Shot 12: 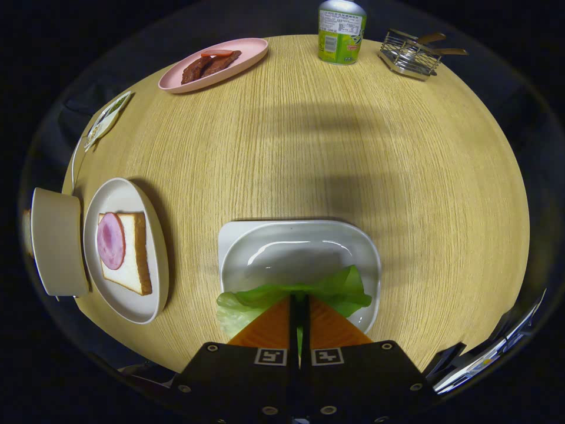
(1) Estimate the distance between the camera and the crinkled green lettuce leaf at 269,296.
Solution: 138 millimeters.
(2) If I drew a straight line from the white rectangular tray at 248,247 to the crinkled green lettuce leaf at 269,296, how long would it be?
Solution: 53 millimeters.
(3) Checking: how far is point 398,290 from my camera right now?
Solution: 142 millimeters.
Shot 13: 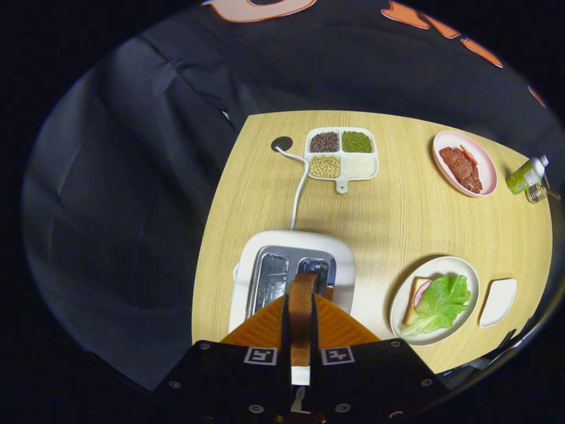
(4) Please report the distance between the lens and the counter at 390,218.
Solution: 330 millimeters.
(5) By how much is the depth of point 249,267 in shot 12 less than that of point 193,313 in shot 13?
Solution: 200 millimeters.
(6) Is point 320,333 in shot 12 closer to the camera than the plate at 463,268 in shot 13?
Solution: Yes.
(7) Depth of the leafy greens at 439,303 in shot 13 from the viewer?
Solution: 215 millimeters.
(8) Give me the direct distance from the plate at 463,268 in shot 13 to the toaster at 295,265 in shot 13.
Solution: 335 millimeters.
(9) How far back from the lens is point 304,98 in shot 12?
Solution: 198 millimeters.
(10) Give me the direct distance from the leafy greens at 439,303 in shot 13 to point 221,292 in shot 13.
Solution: 435 millimeters.
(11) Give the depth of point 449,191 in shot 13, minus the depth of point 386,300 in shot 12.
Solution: 163 millimeters.
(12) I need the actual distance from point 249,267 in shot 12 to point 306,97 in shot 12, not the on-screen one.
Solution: 229 millimeters.
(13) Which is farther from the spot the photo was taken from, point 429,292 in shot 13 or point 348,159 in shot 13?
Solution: Point 348,159 in shot 13.
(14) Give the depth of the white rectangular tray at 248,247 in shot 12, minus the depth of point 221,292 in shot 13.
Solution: -199 millimeters.
